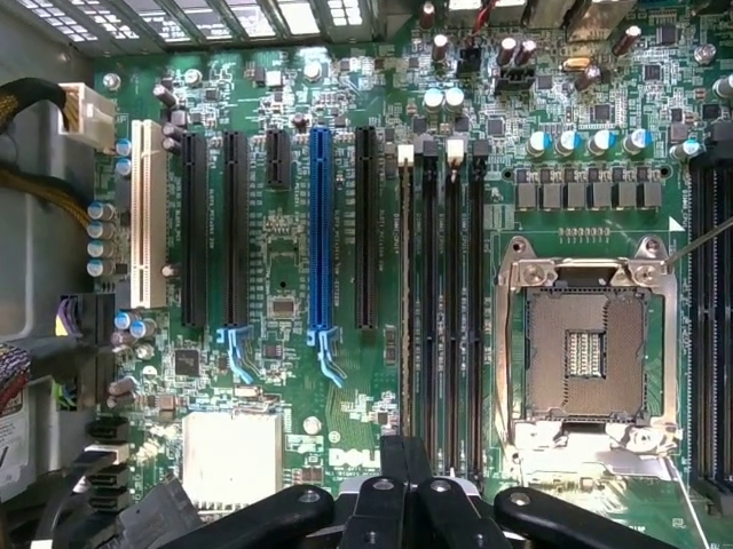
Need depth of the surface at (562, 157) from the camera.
Roughly 199mm.
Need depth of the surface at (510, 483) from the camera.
Roughly 201mm.
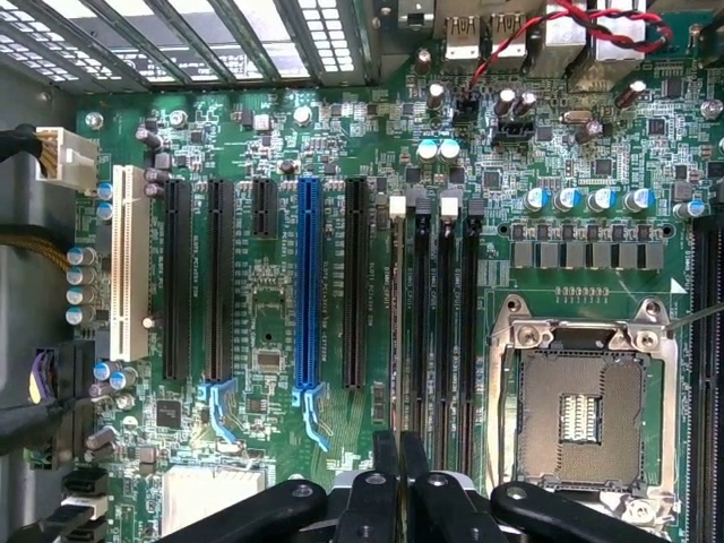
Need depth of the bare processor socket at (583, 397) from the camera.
Roughly 187mm.
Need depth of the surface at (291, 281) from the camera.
Roughly 202mm.
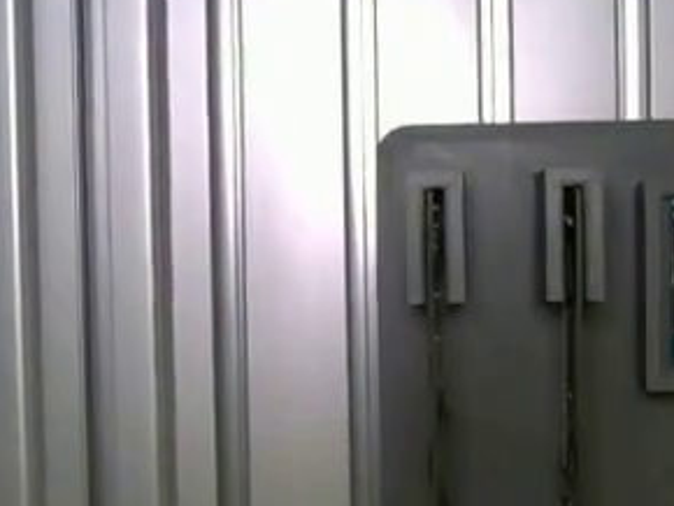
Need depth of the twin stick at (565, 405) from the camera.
Roughly 253mm.
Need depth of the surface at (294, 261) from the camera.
Roughly 271mm.
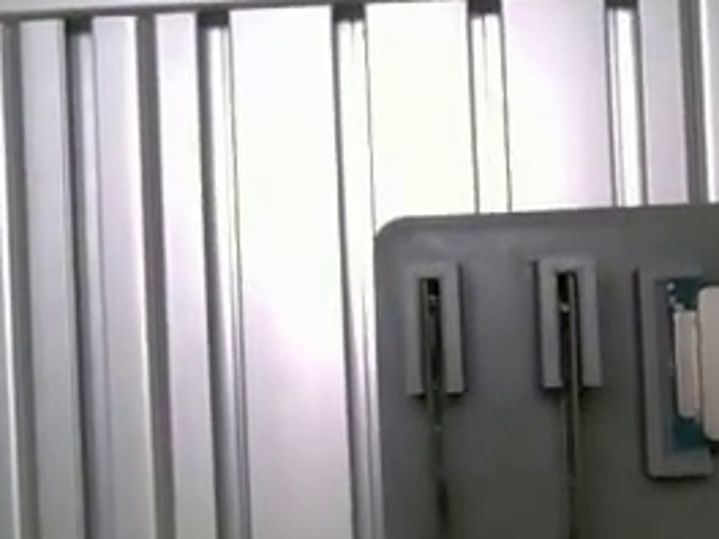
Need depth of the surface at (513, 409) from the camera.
Roughly 298mm.
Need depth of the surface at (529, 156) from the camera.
Roughly 312mm.
